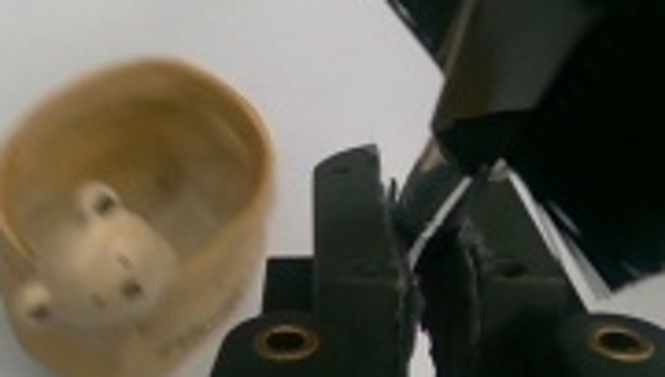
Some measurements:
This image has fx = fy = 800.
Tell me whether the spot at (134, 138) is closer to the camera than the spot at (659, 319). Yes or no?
Yes.
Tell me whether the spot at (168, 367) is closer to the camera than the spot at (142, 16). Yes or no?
Yes.
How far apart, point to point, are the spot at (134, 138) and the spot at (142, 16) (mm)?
98
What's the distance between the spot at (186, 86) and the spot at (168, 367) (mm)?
91
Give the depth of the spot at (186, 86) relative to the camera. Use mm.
234
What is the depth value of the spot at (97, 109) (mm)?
233
